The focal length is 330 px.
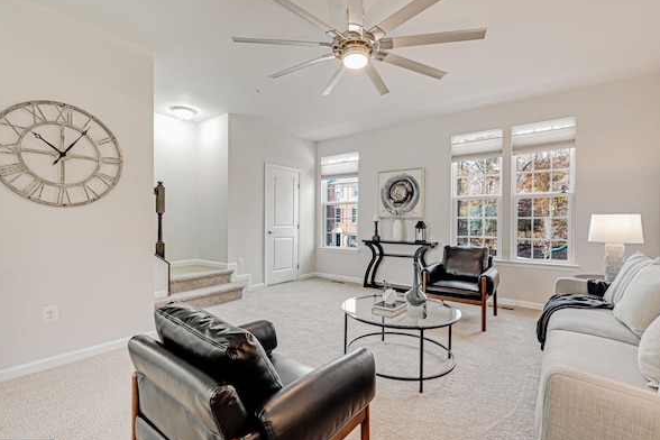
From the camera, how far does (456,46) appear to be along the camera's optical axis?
9.83 feet

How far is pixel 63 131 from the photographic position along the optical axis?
2.77 meters

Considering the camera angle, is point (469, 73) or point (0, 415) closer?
point (0, 415)

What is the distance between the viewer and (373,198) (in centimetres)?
585

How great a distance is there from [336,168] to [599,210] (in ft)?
13.6

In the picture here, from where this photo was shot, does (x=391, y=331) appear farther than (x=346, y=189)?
No

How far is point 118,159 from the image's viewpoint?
308 cm

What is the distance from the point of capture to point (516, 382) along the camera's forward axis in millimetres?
2342

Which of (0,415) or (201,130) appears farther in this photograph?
(201,130)

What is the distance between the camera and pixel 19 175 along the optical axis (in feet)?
8.37

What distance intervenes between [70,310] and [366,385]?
268 centimetres

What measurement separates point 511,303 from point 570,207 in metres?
1.43

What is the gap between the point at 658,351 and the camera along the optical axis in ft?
4.67

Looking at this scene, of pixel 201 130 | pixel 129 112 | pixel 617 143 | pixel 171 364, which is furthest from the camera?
pixel 201 130

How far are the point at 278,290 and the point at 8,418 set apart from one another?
11.8 ft

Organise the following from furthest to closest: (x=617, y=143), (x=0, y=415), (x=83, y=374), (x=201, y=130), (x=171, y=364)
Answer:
(x=201, y=130), (x=617, y=143), (x=83, y=374), (x=0, y=415), (x=171, y=364)

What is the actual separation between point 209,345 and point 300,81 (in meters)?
3.41

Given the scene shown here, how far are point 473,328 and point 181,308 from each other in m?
3.15

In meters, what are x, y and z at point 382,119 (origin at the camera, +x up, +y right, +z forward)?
(1.58, 0.83, 5.24)

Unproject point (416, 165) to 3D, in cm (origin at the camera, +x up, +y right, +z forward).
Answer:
(87, 140, 529)

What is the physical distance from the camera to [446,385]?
7.63 ft

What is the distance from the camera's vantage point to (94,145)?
116 inches

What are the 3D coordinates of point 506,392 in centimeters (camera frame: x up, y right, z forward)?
(-118, 121, 221)
